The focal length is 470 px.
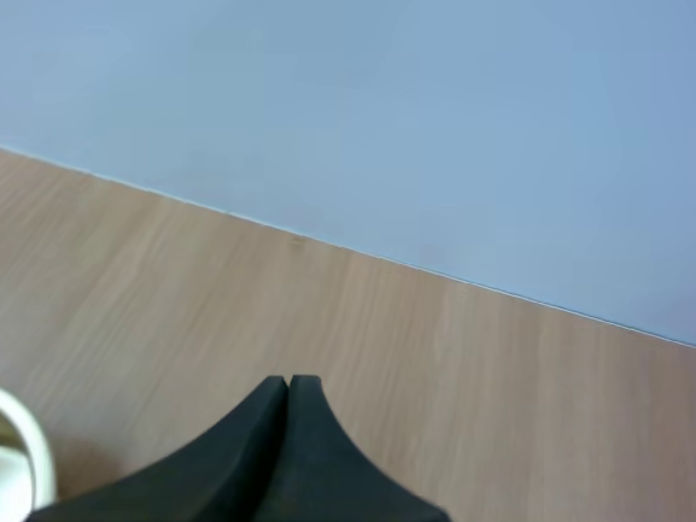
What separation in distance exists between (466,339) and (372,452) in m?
0.116

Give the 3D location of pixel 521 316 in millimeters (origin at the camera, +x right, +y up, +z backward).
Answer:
(142, -46, -382)

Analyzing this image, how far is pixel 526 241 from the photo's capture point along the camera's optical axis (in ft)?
1.114

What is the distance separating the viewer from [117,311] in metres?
0.360

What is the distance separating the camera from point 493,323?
1.236 ft

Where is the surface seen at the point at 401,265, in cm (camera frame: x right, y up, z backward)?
(4.6, -0.4, -40.4)

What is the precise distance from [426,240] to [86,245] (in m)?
0.285

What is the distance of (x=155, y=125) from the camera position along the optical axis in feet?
1.165

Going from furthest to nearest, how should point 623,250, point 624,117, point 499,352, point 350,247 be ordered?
point 350,247 → point 499,352 → point 623,250 → point 624,117

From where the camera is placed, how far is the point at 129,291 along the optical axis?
0.372 metres

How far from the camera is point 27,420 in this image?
0.239 m

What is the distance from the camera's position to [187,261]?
1.285 feet

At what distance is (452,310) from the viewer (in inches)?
15.03

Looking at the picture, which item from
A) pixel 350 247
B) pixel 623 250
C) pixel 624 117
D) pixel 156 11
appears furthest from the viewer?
pixel 350 247

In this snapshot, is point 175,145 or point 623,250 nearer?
point 623,250

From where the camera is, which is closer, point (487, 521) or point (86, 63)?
point (487, 521)

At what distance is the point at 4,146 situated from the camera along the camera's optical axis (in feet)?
1.442

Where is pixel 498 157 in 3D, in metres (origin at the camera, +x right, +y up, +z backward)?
(0.093, 0.064, -0.290)

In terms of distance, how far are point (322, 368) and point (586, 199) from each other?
213mm

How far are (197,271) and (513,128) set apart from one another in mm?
263

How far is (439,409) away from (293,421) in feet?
0.863

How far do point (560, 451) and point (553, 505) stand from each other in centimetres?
3.7
